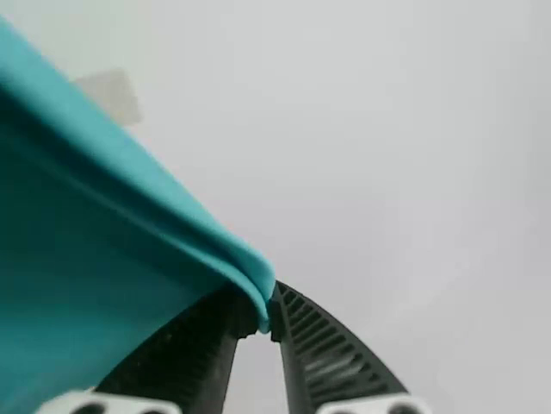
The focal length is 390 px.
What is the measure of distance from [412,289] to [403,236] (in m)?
0.054

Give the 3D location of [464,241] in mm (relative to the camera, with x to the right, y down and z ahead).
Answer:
(167, 31, 361)

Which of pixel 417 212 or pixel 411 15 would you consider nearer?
pixel 411 15

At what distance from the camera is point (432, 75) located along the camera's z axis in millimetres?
319

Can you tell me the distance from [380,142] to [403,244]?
92 mm

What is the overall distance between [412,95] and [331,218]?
120mm

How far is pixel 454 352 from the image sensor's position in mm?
384

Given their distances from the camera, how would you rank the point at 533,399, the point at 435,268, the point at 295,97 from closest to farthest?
the point at 295,97, the point at 435,268, the point at 533,399

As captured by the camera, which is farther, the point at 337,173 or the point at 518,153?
the point at 518,153

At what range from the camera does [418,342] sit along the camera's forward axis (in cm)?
37.0

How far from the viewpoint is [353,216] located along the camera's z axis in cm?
31.9

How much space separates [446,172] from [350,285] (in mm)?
129

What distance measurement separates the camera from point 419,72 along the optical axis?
31.6cm

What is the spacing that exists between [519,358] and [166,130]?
42.0 centimetres

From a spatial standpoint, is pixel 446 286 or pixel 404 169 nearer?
pixel 404 169

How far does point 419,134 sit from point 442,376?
0.788 feet

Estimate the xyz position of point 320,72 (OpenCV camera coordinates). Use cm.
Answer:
(2.7, -9.9, 28.8)

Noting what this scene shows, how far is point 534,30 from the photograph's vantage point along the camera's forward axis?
0.347 metres

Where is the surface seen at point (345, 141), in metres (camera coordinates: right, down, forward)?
(0.048, -0.052, 0.305)

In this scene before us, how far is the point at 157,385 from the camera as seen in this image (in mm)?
82

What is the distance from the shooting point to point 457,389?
1.304 feet

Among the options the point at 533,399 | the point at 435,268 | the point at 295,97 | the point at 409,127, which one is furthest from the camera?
the point at 533,399

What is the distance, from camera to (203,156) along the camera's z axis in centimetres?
27.1
